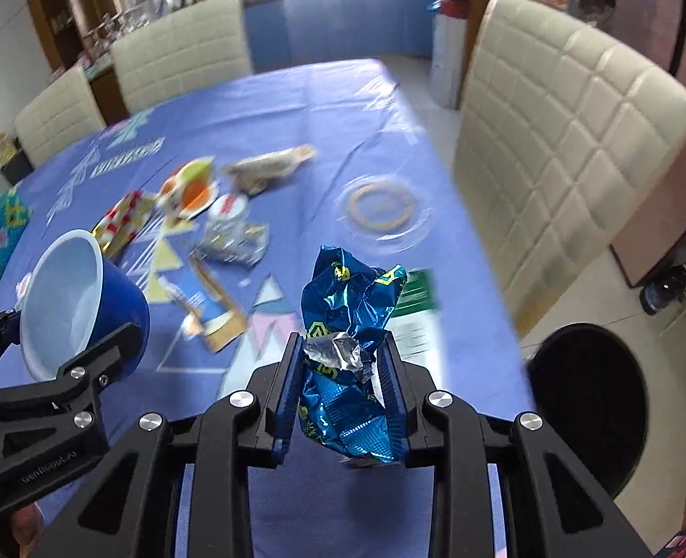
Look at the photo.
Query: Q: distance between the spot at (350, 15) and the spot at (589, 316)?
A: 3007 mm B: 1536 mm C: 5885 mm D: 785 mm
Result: A
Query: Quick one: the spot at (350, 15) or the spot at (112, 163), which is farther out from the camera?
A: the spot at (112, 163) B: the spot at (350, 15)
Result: B
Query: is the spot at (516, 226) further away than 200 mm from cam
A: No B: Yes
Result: B
